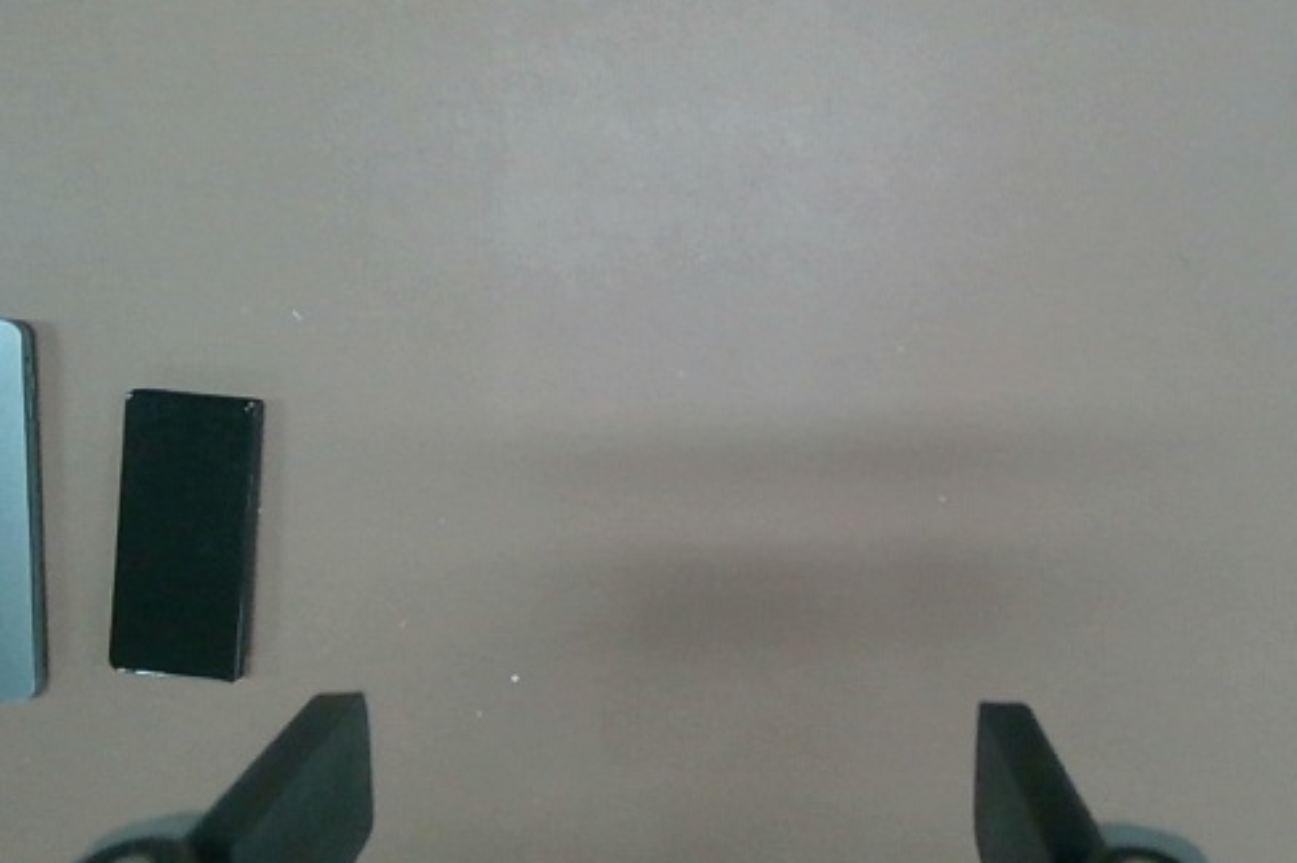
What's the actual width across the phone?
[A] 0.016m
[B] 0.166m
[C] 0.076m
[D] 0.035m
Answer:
C
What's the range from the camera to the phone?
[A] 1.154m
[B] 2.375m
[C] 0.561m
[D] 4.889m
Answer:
C
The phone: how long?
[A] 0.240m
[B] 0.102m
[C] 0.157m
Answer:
C
